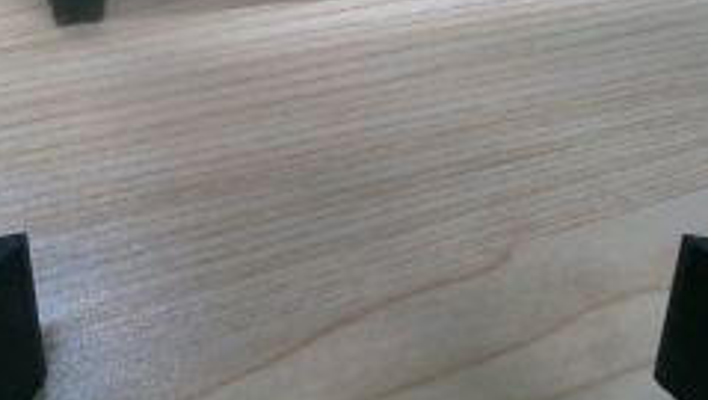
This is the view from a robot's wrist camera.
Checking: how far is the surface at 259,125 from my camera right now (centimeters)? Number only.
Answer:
14.5
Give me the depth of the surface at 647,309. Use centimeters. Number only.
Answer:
15.3
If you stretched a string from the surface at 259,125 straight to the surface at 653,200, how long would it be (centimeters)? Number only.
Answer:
10.1
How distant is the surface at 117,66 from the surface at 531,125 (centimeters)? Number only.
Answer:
10.3
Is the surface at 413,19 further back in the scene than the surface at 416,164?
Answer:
Yep.
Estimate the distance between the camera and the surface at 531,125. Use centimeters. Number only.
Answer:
17.1
